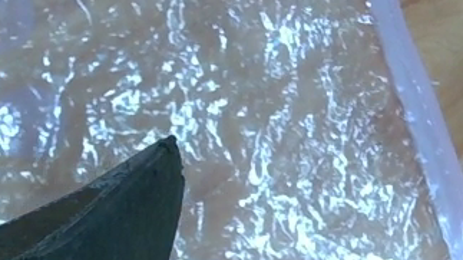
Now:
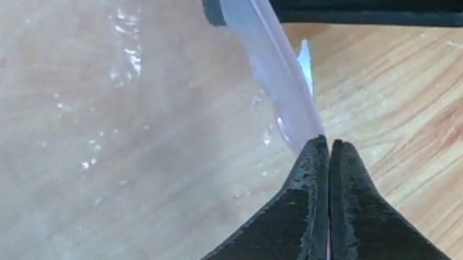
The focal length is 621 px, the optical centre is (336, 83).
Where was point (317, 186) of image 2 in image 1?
on the gripper
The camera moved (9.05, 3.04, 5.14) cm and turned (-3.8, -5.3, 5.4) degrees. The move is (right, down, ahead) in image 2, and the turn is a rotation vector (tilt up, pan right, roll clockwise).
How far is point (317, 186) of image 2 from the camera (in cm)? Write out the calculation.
In image 1: it moves with the camera, so can't triangulate
Depth ≈ 11.4 cm
